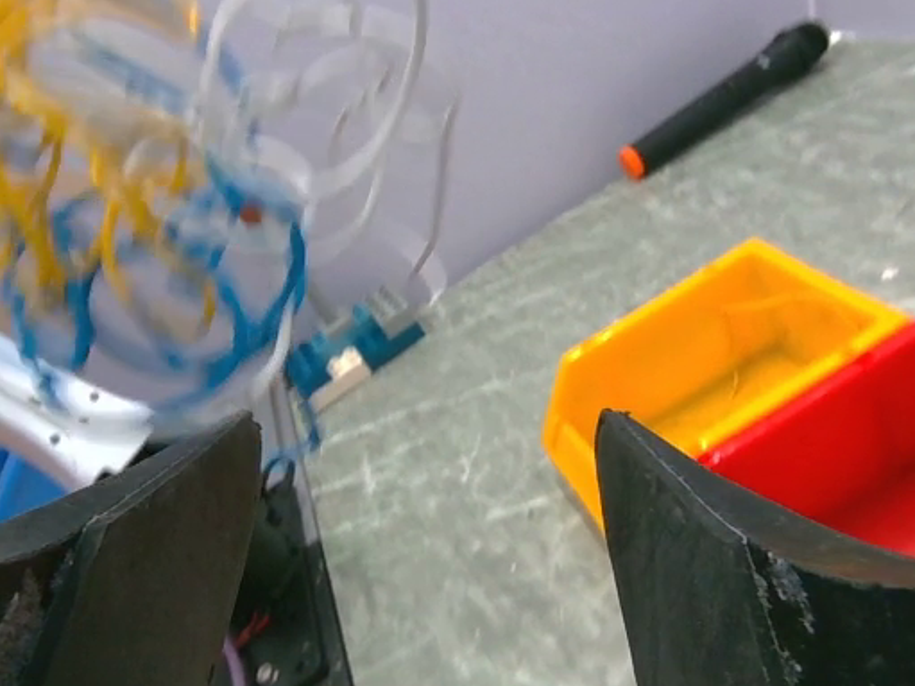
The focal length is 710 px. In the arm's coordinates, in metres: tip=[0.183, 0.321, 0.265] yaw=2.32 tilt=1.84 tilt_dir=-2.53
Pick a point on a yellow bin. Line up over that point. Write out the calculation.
Yellow bin: pixel (756, 326)
Where the gripper would land: below the image
Offset right in the image ≈ 0.111 m
Offset up in the image ≈ 0.268 m
Image right, in the arm's axes = (cos(yaw), sin(yaw)) = (cos(2.32), sin(2.32)) = (-0.681, 0.732)
Image up, in the arm's axes = (-sin(yaw), cos(yaw)) = (-0.732, -0.681)
Move = offset right · image right + offset up · image up = 0.111 · (-0.681, 0.732) + 0.268 · (-0.732, -0.681) = (-0.272, -0.101) m
Target = tip + move = (0.183, 0.321) + (-0.272, -0.101) = (-0.089, 0.220) m
Length of the move = √((-0.272)² + (-0.101)²) = 0.290 m
Already lined up (within 0.02 m)? 0.290 ≥ 0.02, so no
